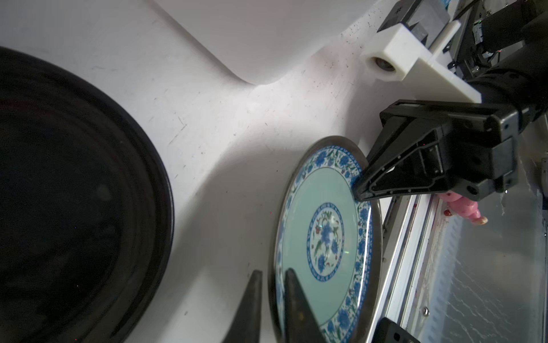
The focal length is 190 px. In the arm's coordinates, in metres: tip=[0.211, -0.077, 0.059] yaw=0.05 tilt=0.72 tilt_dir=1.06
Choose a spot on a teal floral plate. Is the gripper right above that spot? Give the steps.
Teal floral plate: pixel (328, 232)
Where the gripper would land: (270, 279)
Error right in the image ≈ 0.069 m
Error up in the image ≈ 0.010 m
Image right, in the arm's axes = (cos(yaw), sin(yaw)) = (cos(0.05), sin(0.05)) = (0.999, 0.050)
Image up, in the arm's axes = (-sin(yaw), cos(yaw)) = (-0.050, 0.999)
Move = error right · image right + error up · image up = 0.069 · (0.999, 0.050) + 0.010 · (-0.050, 0.999) = (0.068, 0.013) m
New position = tip + move = (0.211, -0.077) + (0.068, 0.013) = (0.279, -0.064) m
Length of the move = √(0.068² + 0.013²) = 0.069 m
Lined up (within 0.02 m)? 0.069 ≥ 0.02, so no
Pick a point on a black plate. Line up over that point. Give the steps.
Black plate: pixel (86, 200)
Where the gripper would land: (270, 279)
Error right in the image ≈ -0.085 m
Error up in the image ≈ 0.035 m
Image right, in the arm's axes = (cos(yaw), sin(yaw)) = (cos(0.05), sin(0.05)) = (0.999, 0.050)
Image up, in the arm's axes = (-sin(yaw), cos(yaw)) = (-0.050, 0.999)
Move = error right · image right + error up · image up = -0.085 · (0.999, 0.050) + 0.035 · (-0.050, 0.999) = (-0.087, 0.031) m
New position = tip + move = (0.211, -0.077) + (-0.087, 0.031) = (0.124, -0.046) m
Length of the move = √((-0.087)² + 0.031²) = 0.092 m
Lined up before moving (within 0.02 m)? 0.092 ≥ 0.02, so no
